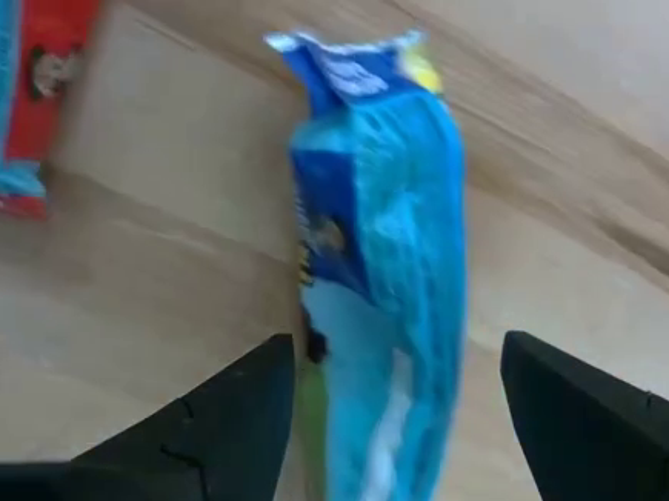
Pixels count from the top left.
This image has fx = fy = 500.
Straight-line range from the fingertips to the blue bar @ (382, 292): 2.7 centimetres.
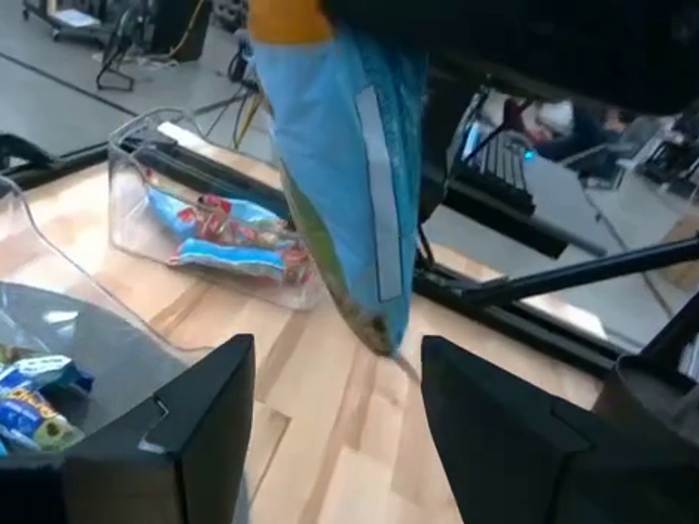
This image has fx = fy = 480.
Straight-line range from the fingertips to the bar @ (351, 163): 4.7 centimetres.
